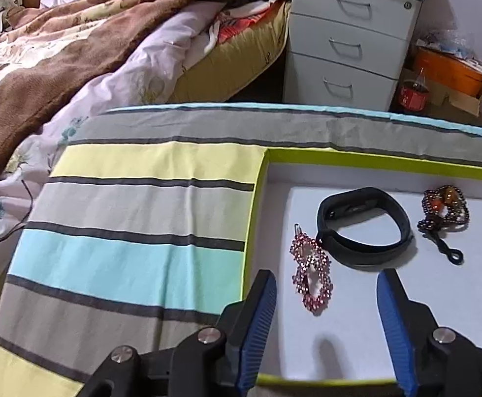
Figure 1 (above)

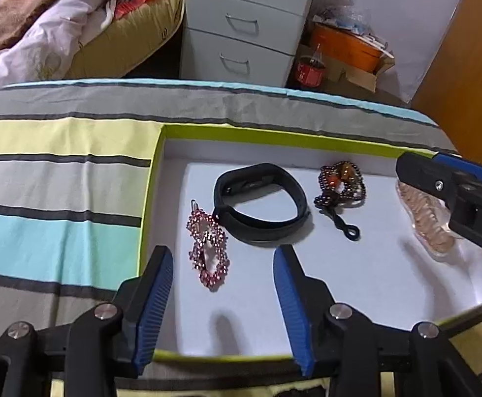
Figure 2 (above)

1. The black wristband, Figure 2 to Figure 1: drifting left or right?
Right
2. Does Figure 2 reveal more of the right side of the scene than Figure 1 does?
Yes
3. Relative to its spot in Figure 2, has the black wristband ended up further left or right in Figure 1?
Right
